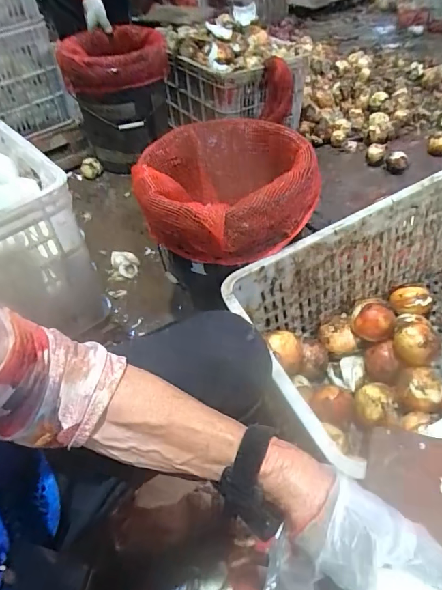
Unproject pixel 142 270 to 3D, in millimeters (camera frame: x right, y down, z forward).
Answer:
(-207, -64, 1090)

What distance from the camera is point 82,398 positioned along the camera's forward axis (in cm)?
31.6

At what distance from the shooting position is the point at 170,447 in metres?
0.324

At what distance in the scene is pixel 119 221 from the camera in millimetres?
1199

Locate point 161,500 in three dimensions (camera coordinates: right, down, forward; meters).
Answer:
(-0.073, 0.256, 0.517)

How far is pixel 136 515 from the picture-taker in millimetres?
572

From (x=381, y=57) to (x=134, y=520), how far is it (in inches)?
86.19

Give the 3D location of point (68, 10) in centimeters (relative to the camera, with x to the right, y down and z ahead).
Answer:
(-49.8, -92.7, 135.6)

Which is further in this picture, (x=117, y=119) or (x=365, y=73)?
(x=365, y=73)

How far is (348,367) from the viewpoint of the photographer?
0.781 m

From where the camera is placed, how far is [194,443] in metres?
0.320

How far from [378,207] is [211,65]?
2.830 ft

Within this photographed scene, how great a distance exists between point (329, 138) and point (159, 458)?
141.0 cm

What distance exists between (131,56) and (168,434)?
3.902 feet

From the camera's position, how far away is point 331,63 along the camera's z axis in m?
1.738

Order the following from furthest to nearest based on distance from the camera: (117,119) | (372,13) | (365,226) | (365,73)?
(372,13), (365,73), (117,119), (365,226)

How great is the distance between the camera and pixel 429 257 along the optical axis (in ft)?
2.863

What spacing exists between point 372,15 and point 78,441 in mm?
2758

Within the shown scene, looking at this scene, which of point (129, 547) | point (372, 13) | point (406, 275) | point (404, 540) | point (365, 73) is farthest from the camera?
point (372, 13)

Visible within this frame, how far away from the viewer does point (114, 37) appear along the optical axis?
131.1 centimetres

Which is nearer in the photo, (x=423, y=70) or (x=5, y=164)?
(x=5, y=164)

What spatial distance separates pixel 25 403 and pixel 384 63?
221.0 cm

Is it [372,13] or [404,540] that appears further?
[372,13]
